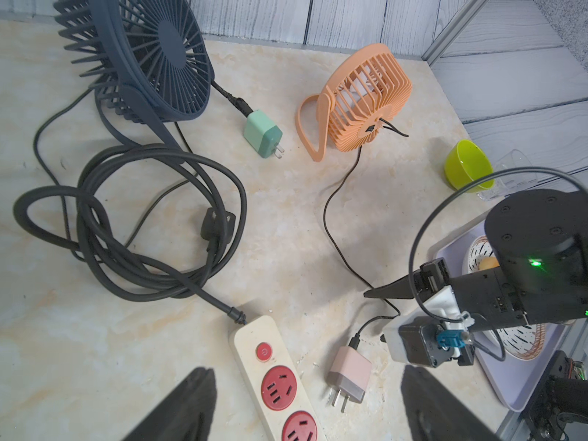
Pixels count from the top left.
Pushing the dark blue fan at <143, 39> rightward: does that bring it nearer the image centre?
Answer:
Yes.
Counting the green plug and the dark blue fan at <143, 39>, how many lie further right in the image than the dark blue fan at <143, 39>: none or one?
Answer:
One.
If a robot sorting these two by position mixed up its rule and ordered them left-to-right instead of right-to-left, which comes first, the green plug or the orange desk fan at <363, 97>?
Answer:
The green plug.
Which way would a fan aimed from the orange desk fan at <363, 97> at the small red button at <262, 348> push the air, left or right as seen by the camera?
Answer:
Left.
